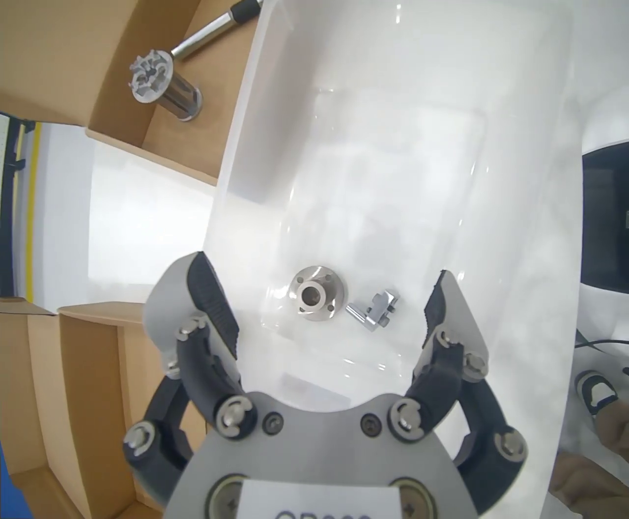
Q: how far between the spot at 174,295 and the spot at 78,166
I need it in cm. A rough figure will do. Answer in JSON.
A: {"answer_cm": 43}
Q: How far from the round flange seen at 316,293 is the box seen at 99,49? I need it in cm. A rough figure will do. Answer in JSON.
A: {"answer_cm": 36}
Q: Distance from the small bracket seen at 376,309 to the hub seen at 156,83? I need it in cm. A rough figure will do. Answer in JSON.
A: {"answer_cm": 33}
Q: From where the camera stands, is the spot at 174,295 or the round flange seen at 316,293 closer? Answer in JSON.
A: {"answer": "spot at 174,295"}
Q: Along the viewing direction, how far away is the hub seen at 156,83? I need it in cm. A rough figure will do. Answer in JSON.
A: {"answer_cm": 24}
Q: Which is further off, the box seen at 99,49 or the spot at 514,325? Answer in JSON.
A: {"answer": "box seen at 99,49"}
